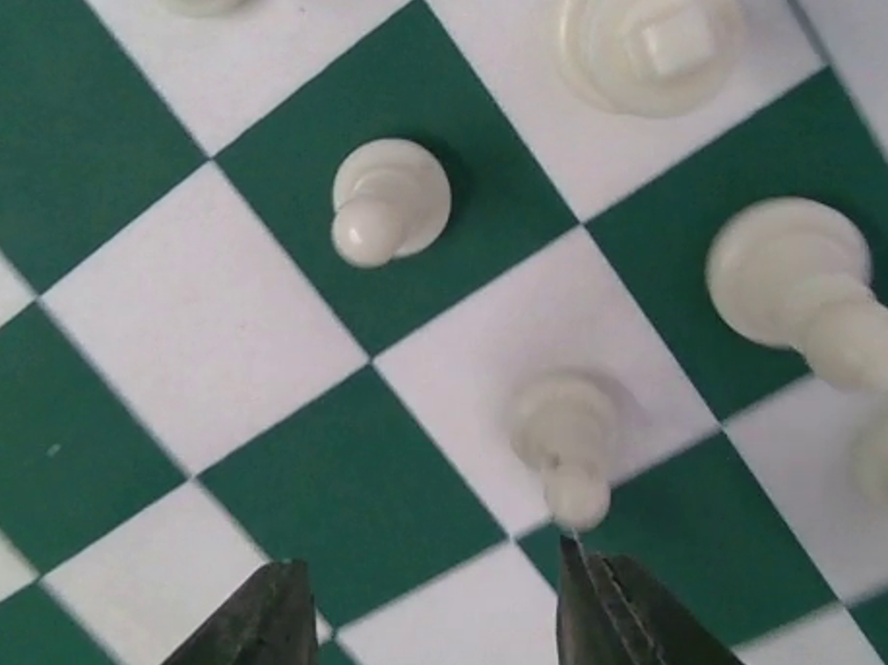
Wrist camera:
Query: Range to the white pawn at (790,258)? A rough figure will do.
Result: ~4 inches
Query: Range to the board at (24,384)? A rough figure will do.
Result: ~5 inches
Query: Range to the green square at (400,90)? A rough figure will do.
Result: ~4 inches
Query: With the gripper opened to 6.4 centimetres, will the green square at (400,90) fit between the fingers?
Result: yep
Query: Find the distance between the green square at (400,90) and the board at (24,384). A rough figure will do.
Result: ~3 inches
